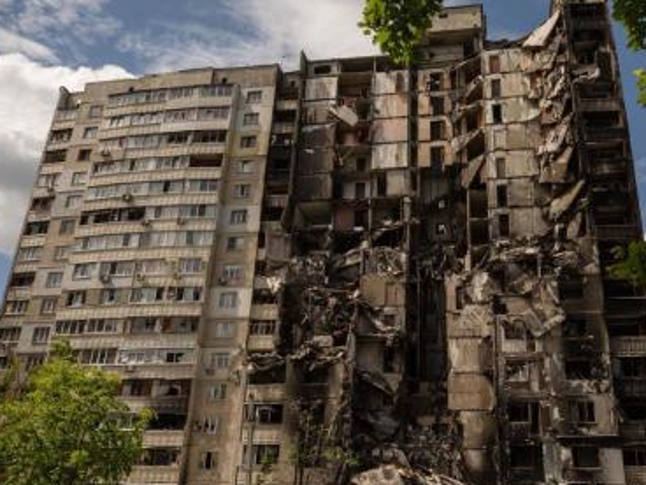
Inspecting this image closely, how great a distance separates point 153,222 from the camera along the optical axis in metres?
55.8

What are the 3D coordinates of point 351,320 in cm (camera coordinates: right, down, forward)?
(233, 603, 4601)

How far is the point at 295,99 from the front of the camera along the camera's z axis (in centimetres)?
5959

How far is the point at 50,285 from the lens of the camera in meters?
58.6

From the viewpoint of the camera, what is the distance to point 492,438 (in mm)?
38541

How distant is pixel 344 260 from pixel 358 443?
594 inches

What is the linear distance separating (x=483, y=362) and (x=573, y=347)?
6234 millimetres

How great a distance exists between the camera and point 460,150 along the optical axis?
165 ft

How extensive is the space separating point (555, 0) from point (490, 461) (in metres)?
39.5

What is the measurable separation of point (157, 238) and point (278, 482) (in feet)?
79.1

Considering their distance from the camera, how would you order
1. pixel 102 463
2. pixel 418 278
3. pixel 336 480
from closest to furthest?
pixel 102 463
pixel 336 480
pixel 418 278

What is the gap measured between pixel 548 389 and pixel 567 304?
6240mm

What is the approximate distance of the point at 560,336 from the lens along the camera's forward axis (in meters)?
39.1

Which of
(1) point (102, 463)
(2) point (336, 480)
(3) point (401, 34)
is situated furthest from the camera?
(2) point (336, 480)

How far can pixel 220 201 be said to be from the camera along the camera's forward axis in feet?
182

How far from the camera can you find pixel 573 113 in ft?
148

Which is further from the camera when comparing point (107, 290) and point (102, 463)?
point (107, 290)

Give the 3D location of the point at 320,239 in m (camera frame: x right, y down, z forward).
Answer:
(-0.10, -0.22, 52.35)

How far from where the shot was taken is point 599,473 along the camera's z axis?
35.2 metres

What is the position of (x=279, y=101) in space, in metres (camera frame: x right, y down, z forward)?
(-4.05, -13.90, 59.75)

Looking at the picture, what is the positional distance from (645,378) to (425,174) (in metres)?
24.6

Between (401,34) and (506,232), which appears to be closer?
(401,34)
